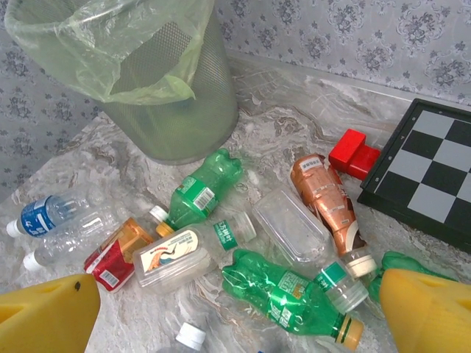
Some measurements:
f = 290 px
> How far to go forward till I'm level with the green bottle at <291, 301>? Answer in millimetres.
~147 mm
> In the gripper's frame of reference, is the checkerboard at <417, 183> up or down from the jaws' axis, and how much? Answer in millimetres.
89 mm down
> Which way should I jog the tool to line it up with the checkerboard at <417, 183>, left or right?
Right
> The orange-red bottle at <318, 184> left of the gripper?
No
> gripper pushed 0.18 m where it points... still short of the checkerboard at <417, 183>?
Yes
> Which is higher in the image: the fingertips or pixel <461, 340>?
The fingertips
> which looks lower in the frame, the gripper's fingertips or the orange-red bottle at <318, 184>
The gripper's fingertips
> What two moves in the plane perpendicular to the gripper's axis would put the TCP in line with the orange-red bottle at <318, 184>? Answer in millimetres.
105 mm to the right, 94 mm down
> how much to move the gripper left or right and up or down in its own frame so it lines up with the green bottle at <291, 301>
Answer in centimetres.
6 cm to the right, 18 cm down
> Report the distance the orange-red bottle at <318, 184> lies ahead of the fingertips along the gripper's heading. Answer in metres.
~0.26 m
